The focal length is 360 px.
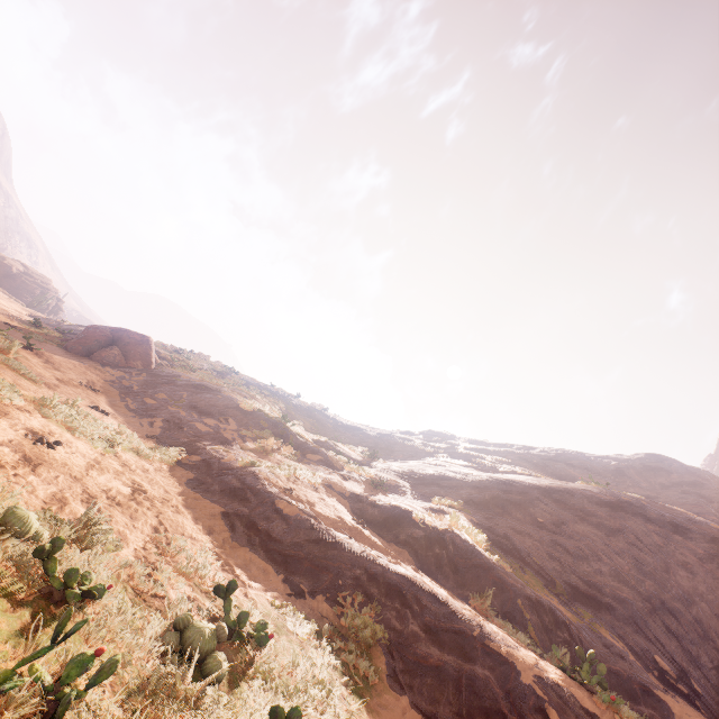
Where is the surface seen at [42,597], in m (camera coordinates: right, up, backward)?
(-2.49, -1.86, -2.82)

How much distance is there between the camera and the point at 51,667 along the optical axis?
2.32 metres

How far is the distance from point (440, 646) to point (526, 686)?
1.21 m

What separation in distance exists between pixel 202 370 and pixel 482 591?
2351 cm

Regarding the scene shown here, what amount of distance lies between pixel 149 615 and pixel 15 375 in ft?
28.7

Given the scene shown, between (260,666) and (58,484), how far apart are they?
3610 mm

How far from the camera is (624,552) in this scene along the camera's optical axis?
12.0 m

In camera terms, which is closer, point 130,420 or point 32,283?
point 130,420

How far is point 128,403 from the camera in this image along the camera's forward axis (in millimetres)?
13414

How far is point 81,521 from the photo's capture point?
3.96 m

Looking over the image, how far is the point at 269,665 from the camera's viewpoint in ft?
12.2

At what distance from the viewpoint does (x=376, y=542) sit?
8.22 m

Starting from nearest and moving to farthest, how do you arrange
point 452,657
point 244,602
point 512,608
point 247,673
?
1. point 247,673
2. point 244,602
3. point 452,657
4. point 512,608

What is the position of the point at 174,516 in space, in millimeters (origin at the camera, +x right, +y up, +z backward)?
(-3273, -2776, -6367)

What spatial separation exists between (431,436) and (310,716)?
34601 mm

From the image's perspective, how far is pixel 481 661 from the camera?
5.29 metres

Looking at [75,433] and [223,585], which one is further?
[75,433]

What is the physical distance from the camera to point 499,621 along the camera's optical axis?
7.04 meters

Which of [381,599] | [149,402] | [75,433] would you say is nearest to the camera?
[381,599]

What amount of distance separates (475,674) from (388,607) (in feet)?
4.96

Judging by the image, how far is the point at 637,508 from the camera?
14609mm

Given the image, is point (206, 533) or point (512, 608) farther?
point (512, 608)

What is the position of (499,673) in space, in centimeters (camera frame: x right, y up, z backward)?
(201, -451, -517)
